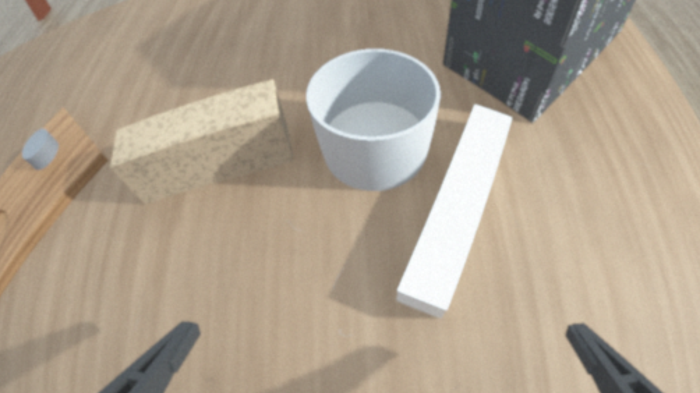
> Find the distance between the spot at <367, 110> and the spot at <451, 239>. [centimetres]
7.3
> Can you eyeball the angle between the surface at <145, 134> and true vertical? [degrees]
90
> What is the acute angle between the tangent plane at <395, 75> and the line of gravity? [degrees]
3
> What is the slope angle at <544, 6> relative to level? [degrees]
90
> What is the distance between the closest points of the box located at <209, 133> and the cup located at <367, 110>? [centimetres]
1.2
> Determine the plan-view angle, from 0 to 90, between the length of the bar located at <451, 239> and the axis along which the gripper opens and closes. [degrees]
67
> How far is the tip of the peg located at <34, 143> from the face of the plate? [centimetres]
1.2
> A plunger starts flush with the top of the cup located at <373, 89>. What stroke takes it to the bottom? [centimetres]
2.9
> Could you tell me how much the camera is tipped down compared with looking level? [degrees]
59
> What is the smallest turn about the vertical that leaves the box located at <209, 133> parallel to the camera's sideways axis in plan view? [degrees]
13
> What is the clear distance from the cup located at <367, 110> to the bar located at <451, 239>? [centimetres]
1.1
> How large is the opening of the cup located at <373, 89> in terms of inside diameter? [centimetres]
4.6
